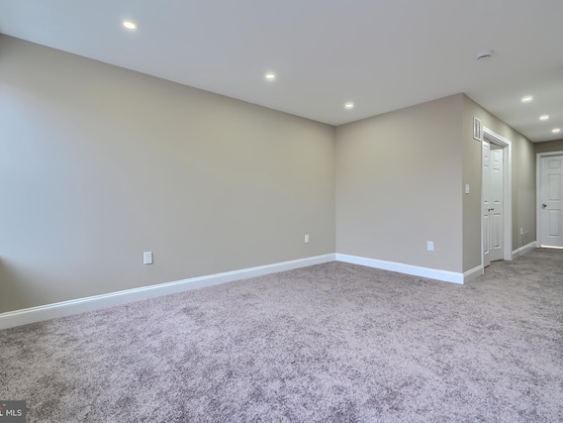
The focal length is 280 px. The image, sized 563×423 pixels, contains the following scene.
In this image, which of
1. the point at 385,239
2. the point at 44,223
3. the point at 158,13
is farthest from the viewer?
the point at 385,239

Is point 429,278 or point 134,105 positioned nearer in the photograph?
point 134,105

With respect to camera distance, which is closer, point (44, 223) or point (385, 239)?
point (44, 223)

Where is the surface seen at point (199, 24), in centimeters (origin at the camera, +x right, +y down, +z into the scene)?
(-63, -142, 212)

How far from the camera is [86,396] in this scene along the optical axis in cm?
144

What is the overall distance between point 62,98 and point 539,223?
8.54 metres

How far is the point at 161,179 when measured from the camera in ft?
9.87

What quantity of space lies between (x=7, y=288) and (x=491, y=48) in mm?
4554

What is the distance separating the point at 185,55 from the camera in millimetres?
2562

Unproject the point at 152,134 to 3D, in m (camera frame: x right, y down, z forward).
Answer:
(-1.37, -0.82, 2.94)

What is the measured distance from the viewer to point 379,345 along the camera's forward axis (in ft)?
6.54

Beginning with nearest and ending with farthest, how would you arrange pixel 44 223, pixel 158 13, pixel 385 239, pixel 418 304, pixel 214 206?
pixel 158 13, pixel 44 223, pixel 418 304, pixel 214 206, pixel 385 239

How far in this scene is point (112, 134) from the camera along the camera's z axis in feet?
8.82

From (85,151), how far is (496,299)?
4.31 metres

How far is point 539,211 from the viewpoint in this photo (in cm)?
624

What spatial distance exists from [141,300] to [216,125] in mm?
2159

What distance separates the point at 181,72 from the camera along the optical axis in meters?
2.88

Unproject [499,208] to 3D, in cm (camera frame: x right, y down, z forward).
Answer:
(369, -5, 488)

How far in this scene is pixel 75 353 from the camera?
1.86 metres

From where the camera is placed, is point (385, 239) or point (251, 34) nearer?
point (251, 34)

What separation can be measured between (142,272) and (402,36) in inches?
127

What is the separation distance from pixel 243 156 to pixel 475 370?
3.10m

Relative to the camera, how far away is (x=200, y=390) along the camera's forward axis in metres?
1.50
